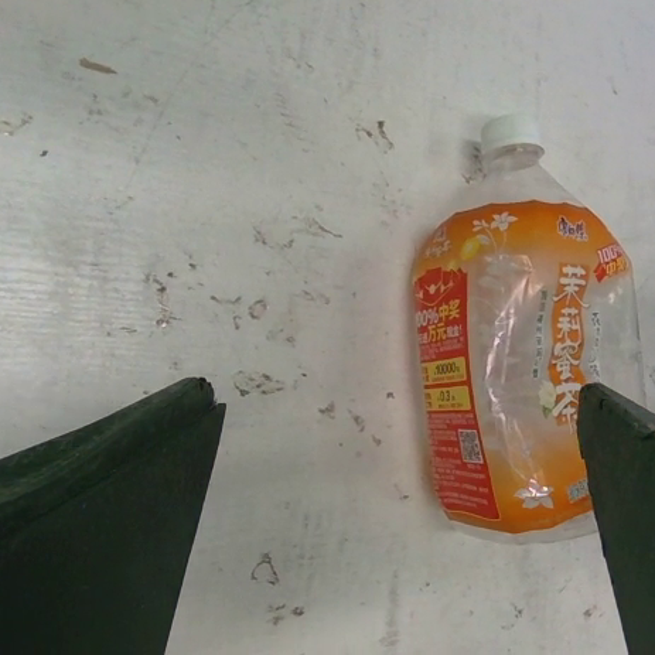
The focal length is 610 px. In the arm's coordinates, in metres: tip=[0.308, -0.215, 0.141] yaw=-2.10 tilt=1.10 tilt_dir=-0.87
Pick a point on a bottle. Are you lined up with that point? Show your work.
Bottle: pixel (525, 286)
Spot straight below the gripper: (235, 391)
Error right in the image ≈ 0.099 m
Error up in the image ≈ 0.045 m
Image right, in the arm's axes = (cos(yaw), sin(yaw)) = (cos(-2.10), sin(-2.10)) = (-0.505, -0.863)
Image up, in the arm's axes = (-sin(yaw), cos(yaw)) = (0.863, -0.505)
Move = error right × image right + error up × image up = 0.099 × (-0.505, -0.863) + 0.045 × (0.863, -0.505) = (-0.011, -0.108) m
New position = tip + move = (0.308, -0.215) + (-0.011, -0.108) = (0.297, -0.323) m
Length of the move = √((-0.011)² + (-0.108)²) = 0.109 m
Lined up (within 0.02 m)? 0.109 ≥ 0.02, so no
